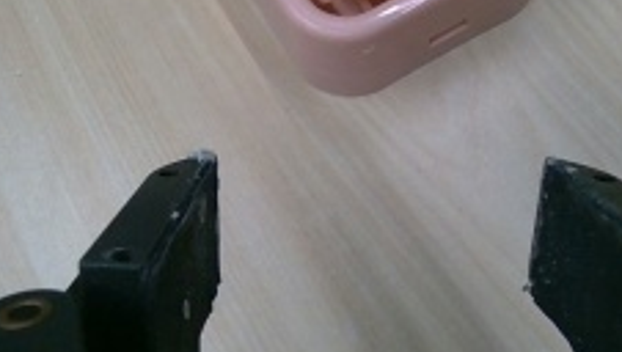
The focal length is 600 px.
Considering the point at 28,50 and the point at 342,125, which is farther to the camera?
the point at 28,50

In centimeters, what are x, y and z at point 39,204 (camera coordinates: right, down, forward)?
(-8.5, 0.9, 18.9)

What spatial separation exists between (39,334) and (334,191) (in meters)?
0.121

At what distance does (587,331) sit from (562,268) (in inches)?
0.40

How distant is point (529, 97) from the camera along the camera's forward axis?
180 mm

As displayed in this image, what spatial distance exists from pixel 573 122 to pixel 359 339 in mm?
90

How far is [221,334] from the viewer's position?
6.71 inches

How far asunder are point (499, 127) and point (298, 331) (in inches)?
3.31

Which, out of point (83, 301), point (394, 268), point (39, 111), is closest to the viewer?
point (83, 301)

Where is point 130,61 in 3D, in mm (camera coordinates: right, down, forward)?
(-61, -39, 200)

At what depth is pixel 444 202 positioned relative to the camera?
173 millimetres

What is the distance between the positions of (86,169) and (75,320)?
13.5cm

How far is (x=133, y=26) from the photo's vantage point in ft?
0.671

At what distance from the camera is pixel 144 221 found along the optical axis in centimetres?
7.8

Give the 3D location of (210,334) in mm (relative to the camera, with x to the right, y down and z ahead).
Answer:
(-28, 45, 171)

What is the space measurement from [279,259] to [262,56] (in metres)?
0.067

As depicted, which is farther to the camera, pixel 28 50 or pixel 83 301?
pixel 28 50

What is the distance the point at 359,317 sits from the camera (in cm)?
16.7

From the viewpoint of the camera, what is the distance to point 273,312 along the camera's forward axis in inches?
6.71

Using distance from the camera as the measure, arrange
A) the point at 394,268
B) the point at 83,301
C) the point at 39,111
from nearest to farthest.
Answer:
the point at 83,301
the point at 394,268
the point at 39,111

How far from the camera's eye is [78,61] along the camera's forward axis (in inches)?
7.99

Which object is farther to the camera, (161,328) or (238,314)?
(238,314)

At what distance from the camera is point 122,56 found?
0.202m
